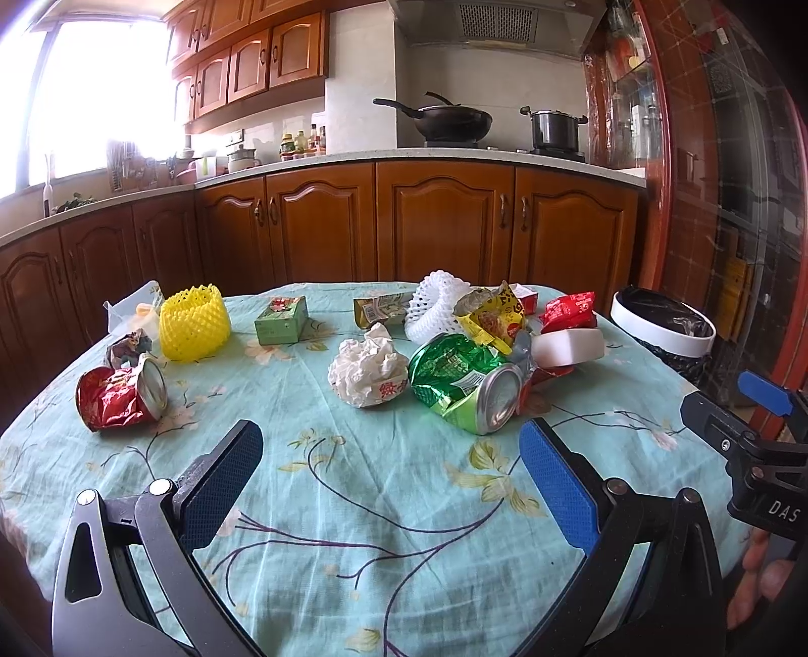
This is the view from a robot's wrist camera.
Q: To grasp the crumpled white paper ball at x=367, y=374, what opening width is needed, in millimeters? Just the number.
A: 61
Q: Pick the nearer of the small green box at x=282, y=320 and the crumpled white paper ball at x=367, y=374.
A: crumpled white paper ball
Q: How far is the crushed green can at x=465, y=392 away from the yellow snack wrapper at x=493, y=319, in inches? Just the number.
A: 3.0
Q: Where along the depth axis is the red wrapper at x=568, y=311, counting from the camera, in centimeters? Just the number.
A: 32.6
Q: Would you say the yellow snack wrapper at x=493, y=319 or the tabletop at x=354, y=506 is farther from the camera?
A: yellow snack wrapper
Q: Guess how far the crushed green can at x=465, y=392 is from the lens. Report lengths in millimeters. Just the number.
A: 217
